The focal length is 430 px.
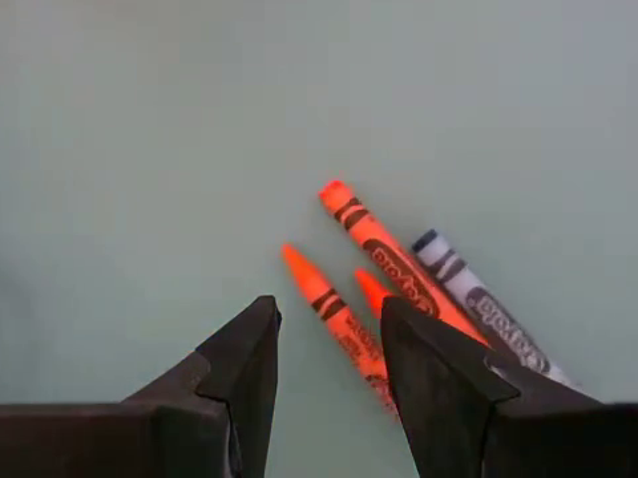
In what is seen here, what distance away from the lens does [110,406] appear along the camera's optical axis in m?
0.035

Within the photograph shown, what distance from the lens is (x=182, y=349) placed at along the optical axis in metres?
0.114

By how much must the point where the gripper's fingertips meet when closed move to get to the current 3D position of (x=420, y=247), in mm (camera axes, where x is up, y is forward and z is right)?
(18, 1, 23)

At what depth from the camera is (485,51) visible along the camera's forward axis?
4.50 inches

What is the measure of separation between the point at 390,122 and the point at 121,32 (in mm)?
79

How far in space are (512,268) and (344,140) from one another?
0.177 ft

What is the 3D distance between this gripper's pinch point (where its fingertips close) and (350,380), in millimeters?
18

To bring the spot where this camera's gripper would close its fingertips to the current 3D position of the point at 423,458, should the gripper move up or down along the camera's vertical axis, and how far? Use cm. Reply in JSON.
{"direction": "down", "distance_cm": 2.2}

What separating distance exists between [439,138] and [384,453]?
8.2 cm

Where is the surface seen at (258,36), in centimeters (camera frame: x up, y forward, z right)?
(5.5, 11.6, -1.7)

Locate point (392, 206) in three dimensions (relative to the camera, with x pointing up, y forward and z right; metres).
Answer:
(0.008, 0.114, 0.019)

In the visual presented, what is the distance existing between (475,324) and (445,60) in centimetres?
6.8

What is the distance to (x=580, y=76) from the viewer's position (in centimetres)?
11.3

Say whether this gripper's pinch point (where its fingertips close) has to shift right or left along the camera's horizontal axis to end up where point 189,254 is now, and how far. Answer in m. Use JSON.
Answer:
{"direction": "left", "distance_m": 0.038}

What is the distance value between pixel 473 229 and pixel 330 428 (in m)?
0.063

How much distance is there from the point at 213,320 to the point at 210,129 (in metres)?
0.052

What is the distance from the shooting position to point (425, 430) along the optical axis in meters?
0.081

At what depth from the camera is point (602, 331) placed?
11.1cm

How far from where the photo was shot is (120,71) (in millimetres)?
117

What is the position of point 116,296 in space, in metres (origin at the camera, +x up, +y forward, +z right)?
(-0.016, 0.116, -0.056)

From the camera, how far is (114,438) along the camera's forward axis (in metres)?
0.035

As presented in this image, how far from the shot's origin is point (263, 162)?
11.5 centimetres
